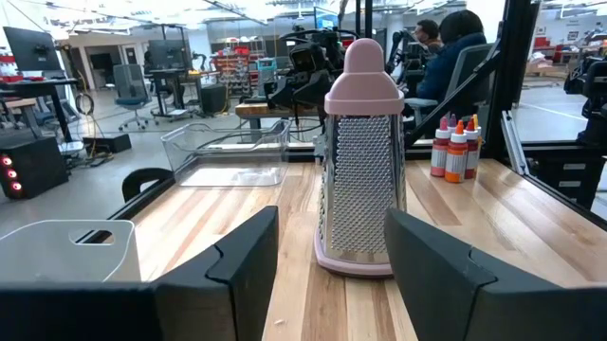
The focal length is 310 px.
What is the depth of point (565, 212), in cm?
47.1
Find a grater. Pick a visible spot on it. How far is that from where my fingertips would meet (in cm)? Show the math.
Where the fingertips would meet: at (334, 227), depth ≈ 11.0 cm
Grater: at (363, 164), depth ≈ 32.1 cm
Ahead = object depth - fingertip depth = 32.1 - 11.0 = 21.1 cm
Right of the fingertips ≈ 5.0 cm
Down from the fingertips ≈ -2.9 cm
Total distance = sqrt(ahead^2 + right^2 + down^2) = sqrt(21.1^2 + 5.0^2 + (-2.9)^2) = 21.9 cm
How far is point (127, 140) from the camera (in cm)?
372.8
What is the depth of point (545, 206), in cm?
49.4
